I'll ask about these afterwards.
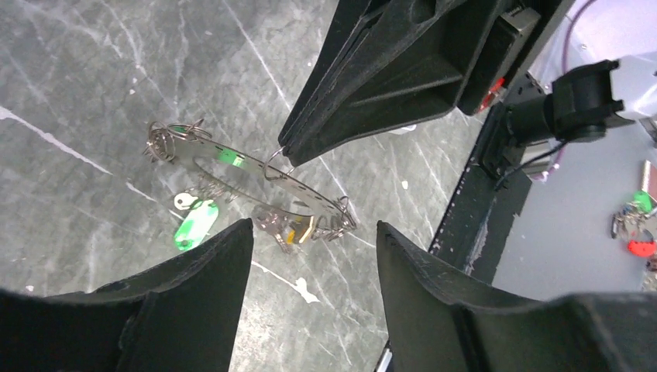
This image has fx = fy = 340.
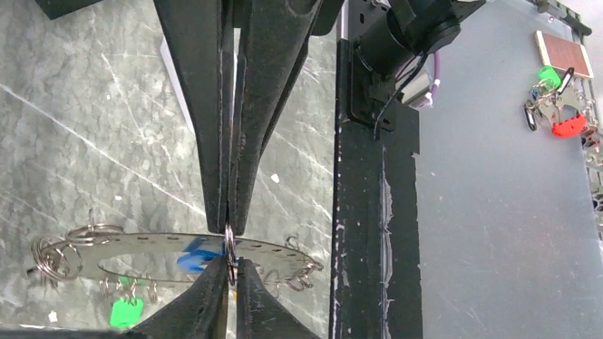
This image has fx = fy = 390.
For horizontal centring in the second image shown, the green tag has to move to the right.
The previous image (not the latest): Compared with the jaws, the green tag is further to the left in the image.
